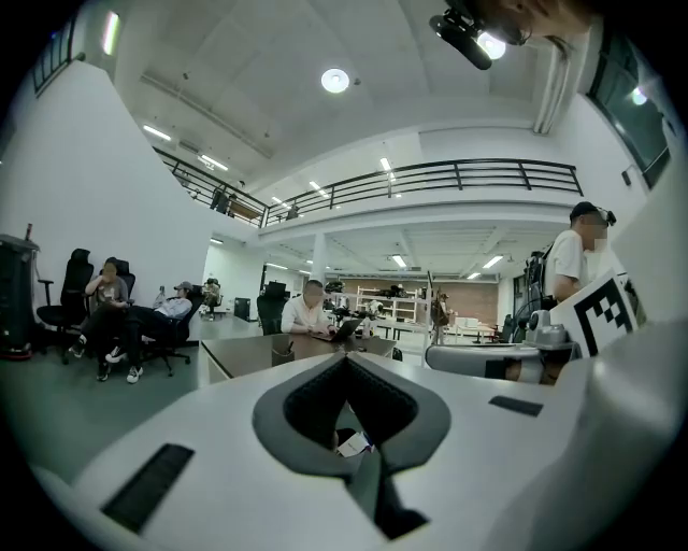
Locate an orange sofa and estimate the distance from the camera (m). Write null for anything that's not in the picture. null
